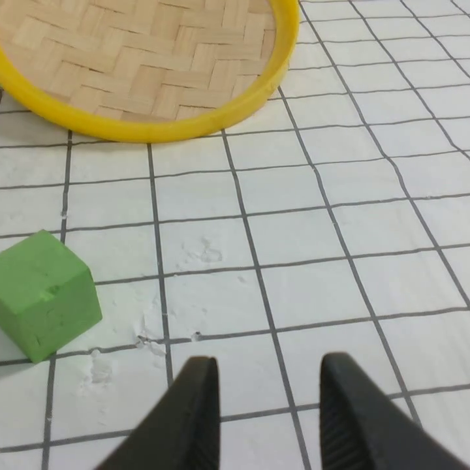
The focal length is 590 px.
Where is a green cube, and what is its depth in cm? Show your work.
Location: (33, 279)
Edge pixels: (10, 247), (72, 340)
Size in the image = sqrt((72 - 10)^2 + (340 - 247)^2) = 112 px
Real size: about 4.7 cm
Distance = focal length * real size / size in the image = 590 * 4.7 / 112 = 24.8 cm
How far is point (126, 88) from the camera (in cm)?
37.5
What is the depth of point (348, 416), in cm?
9.3
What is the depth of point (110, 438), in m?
0.226
